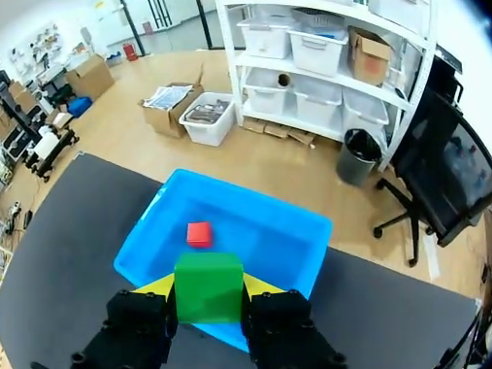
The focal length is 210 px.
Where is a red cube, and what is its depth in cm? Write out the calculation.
Pixel: (199, 233)
Edges: (186, 234), (213, 234)
Size in the image = 213 - 186 = 27 px
Physical size ≈ 3.6 cm
Distance = focal length * physical size / size in the image = 210 * 3.6 / 27 = 28.0 cm
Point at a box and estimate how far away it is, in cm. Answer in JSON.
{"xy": [303, 256], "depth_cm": 26.0}
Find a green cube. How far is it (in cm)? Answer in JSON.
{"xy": [209, 285], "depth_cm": 9.4}
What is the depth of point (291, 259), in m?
0.26
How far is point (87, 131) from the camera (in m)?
1.85
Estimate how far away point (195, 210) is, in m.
0.33
